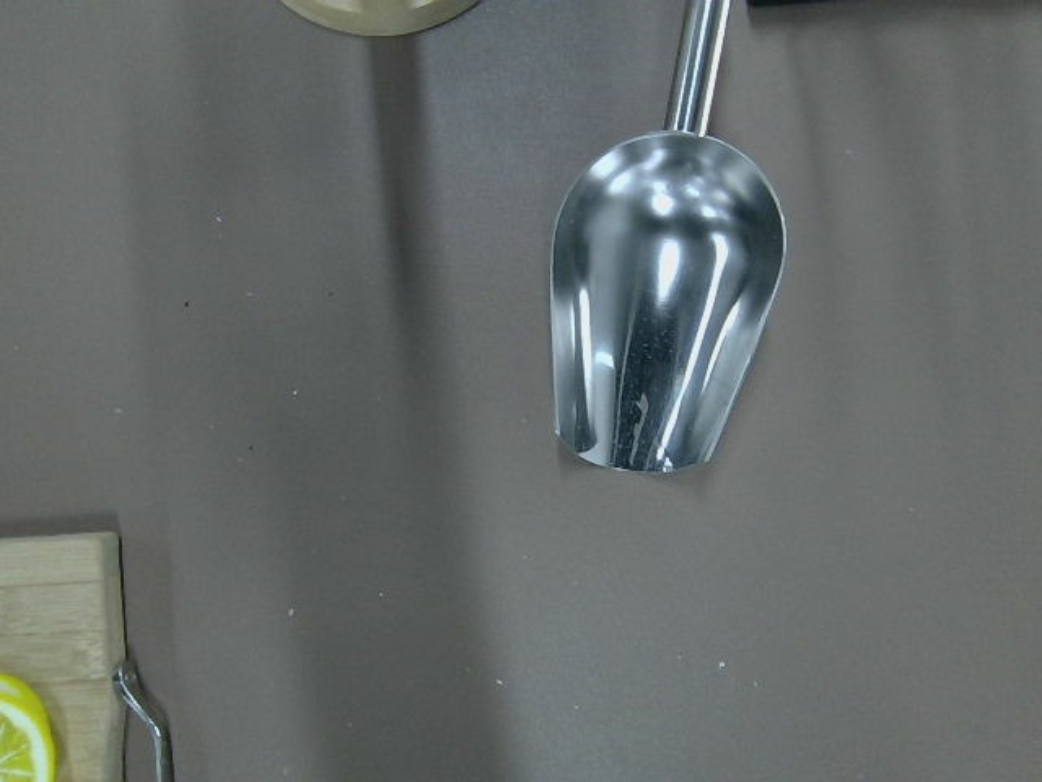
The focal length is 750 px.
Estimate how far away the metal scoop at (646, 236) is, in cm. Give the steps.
Actual size ~ 9.6 cm
Endpoints: (556, 236), (783, 236)
Size in pixels = 783 - 556 = 227 px
Depth = focal length * actual size / size in pixels = 750 * 9.6 / 227 = 31.7 cm
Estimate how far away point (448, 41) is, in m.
0.365
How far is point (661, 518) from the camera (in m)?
0.353
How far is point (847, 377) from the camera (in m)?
0.353
